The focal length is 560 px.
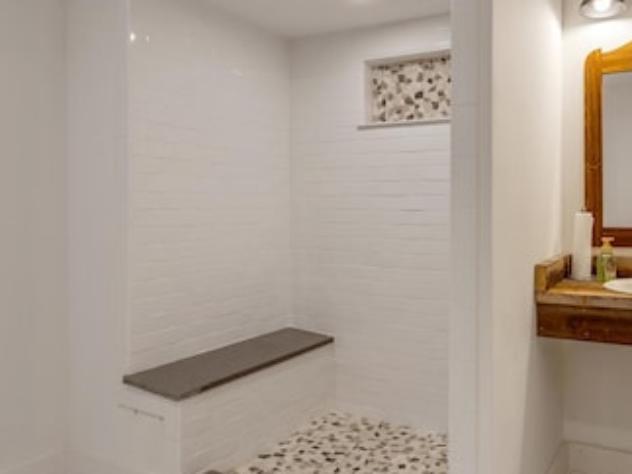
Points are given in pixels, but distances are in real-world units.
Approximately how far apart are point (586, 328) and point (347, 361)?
5.31ft

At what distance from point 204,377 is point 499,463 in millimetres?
1377

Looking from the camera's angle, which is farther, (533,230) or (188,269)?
(188,269)

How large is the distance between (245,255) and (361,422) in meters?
1.14

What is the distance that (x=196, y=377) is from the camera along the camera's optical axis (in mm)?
2589

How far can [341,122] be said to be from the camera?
10.7 feet

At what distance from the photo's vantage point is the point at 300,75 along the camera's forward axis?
3440 millimetres

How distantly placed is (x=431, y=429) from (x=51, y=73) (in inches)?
101

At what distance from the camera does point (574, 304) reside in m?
1.94

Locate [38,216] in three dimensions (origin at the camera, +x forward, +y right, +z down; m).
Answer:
(2.70, -1.21, -0.10)

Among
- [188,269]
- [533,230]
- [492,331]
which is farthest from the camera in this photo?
[188,269]

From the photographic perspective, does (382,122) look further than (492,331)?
Yes

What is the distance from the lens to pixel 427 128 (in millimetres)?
2943

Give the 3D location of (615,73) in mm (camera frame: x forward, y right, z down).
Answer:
(2279, 1336, -728)

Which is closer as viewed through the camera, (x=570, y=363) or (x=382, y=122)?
(x=570, y=363)

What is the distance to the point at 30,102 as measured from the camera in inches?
104

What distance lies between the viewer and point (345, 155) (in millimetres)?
3274

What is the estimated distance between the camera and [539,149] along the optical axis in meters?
2.09

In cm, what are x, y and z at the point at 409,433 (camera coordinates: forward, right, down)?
(301, 53, 106)

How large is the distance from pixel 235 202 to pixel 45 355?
1.14 meters

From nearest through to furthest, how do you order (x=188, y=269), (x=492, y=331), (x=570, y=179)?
(x=492, y=331), (x=570, y=179), (x=188, y=269)

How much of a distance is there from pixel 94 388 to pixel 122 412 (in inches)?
8.0

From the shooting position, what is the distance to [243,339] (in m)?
3.25
